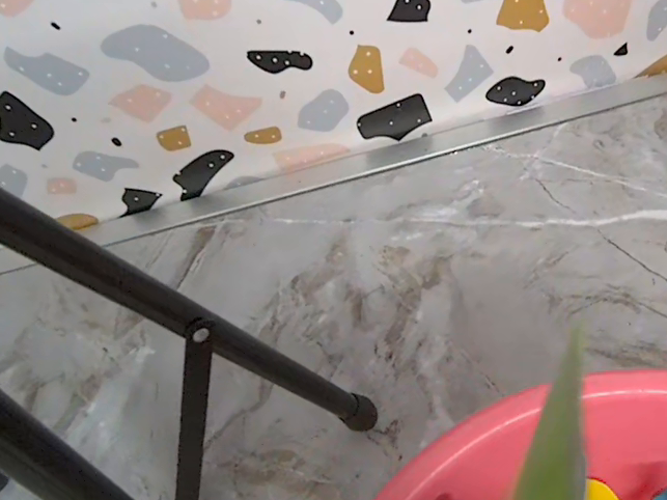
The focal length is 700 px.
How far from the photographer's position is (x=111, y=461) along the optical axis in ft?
1.409

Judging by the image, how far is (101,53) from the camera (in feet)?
1.534

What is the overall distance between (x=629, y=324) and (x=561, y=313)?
4.2 centimetres

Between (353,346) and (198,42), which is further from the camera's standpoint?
(198,42)

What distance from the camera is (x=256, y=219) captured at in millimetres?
511

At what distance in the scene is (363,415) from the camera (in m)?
0.393

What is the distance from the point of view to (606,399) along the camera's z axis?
0.203 meters

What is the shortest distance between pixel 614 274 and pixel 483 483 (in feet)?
0.838

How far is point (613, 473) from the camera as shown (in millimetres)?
221

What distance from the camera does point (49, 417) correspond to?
45.6 centimetres

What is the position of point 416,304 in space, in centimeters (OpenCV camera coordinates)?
(5.6, 3.3, 44.3)

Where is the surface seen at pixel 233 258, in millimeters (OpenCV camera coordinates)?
(-62, 6, 495)

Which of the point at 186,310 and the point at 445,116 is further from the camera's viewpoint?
the point at 445,116

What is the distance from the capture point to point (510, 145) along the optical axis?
502mm

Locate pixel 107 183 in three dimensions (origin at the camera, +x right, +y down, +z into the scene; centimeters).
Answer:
(-15.3, -4.4, 53.6)

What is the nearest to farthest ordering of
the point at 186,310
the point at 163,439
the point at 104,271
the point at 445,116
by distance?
1. the point at 104,271
2. the point at 186,310
3. the point at 163,439
4. the point at 445,116

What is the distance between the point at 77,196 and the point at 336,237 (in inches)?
7.48

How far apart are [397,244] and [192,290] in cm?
13.7

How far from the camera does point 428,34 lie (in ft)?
1.593

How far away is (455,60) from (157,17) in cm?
19.9

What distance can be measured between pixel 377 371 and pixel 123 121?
0.235m

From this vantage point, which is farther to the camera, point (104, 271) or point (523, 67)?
point (523, 67)

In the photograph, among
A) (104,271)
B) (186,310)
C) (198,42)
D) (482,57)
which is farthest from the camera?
(482,57)
